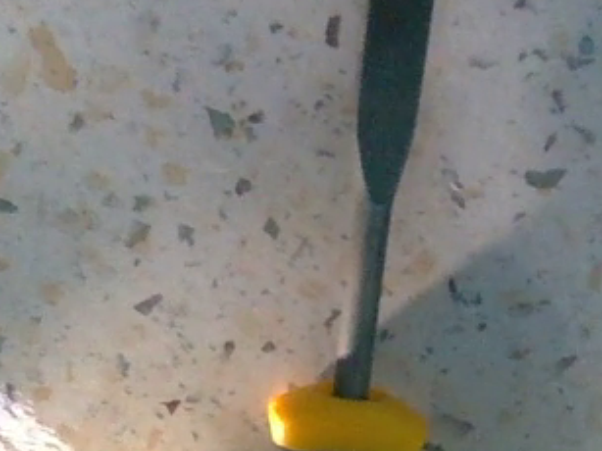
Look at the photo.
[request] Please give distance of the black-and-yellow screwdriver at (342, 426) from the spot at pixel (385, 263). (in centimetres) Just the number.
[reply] 1.9
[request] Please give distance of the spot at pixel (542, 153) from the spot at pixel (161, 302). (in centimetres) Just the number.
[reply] 4.6
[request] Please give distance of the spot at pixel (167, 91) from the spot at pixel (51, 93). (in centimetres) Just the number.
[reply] 1.3
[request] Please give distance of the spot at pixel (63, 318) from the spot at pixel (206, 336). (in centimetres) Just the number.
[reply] 1.7
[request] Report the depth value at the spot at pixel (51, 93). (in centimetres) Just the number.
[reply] 8.7
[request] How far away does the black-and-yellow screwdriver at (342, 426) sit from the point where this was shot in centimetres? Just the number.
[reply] 7.9
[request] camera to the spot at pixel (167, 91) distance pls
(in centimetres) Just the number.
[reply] 8.7
